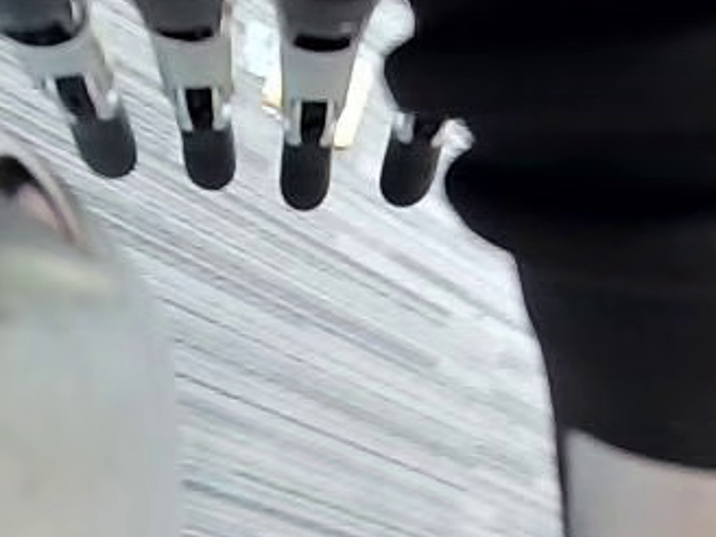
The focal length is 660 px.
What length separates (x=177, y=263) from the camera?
25.68 inches

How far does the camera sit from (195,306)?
65.1cm

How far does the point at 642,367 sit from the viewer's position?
0.057 m

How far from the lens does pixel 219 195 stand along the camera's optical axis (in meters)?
0.691

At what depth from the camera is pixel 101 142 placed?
0.154 meters

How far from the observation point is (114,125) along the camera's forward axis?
5.97 inches

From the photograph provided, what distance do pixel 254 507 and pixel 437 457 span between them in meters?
0.233

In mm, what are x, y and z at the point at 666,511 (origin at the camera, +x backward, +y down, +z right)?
(-64, 24, 29)

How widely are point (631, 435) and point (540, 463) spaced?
83.4 cm

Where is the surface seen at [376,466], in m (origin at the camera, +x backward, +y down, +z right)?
(-0.720, 0.221, 0.019)

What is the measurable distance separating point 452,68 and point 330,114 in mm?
118

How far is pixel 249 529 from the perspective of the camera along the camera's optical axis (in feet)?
2.075

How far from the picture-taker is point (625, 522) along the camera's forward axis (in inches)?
2.68

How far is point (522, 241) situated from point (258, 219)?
2.188 ft

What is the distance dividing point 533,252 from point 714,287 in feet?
0.041

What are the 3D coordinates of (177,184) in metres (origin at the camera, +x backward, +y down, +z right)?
(-0.670, -0.084, -0.185)

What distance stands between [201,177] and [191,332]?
0.467m

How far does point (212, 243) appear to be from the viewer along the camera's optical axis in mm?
676
